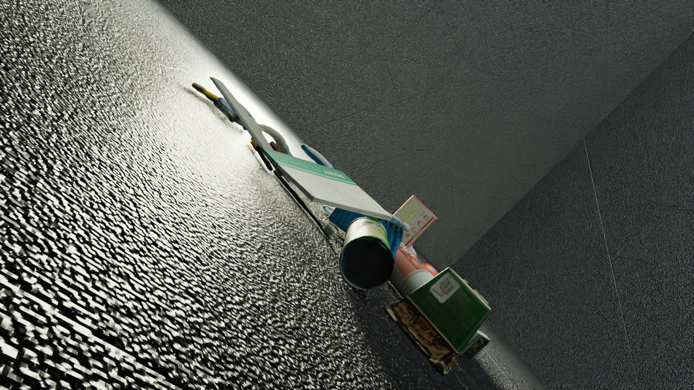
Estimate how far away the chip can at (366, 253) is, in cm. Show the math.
Edges: (364, 217), (364, 291)
True size parallel to the image plane ≈ 10.9 cm
Apparent size = 291 - 217 = 74 px
Focal length ≈ 500 px
Distance from the camera = focal length * true size / apparent size = 500 * 10.9 / 74 = 73.6 cm
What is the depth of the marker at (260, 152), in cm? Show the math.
Edges: (250, 139), (272, 170)
True size parallel to the image plane ≈ 6.8 cm
Apparent size = sqrt((272 - 250)^2 + (170 - 139)^2) = 38 px
Distance from the camera = focal length * true size / apparent size = 500 * 6.8 / 38 = 89.5 cm
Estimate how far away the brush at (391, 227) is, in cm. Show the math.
Edges: (301, 147), (405, 232)
True size parallel to the image plane ≈ 26.0 cm
Apparent size = sqrt((405 - 301)^2 + (232 - 147)^2) = 134 px
Distance from the camera = focal length * true size / apparent size = 500 * 26.0 / 134 = 97.0 cm
